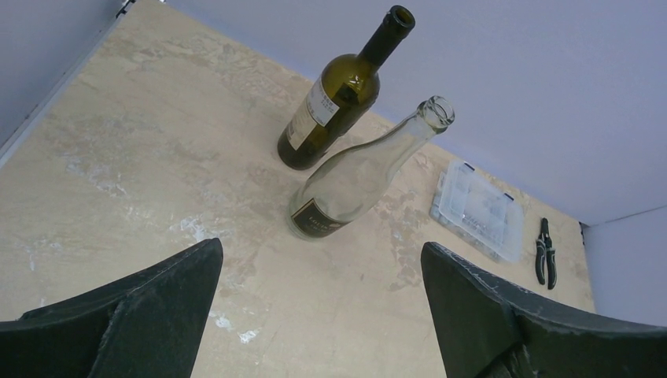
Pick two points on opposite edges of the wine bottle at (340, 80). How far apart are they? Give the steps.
Real size ≈ 7.1 cm
Edges: (326, 66), (368, 108)
Apparent size = sqrt((368 - 326)^2 + (108 - 66)^2) = 59 px
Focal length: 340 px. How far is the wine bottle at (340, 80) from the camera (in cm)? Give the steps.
Distance from the camera = focal length * real size / apparent size = 340 * 7.1 / 59 = 40.9 cm
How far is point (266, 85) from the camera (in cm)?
59.2
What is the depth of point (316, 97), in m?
0.422
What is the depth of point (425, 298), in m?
0.578
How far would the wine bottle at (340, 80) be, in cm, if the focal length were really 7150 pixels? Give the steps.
Distance from the camera = focal length * real size / apparent size = 7150 * 7.1 / 59 = 860.4 cm
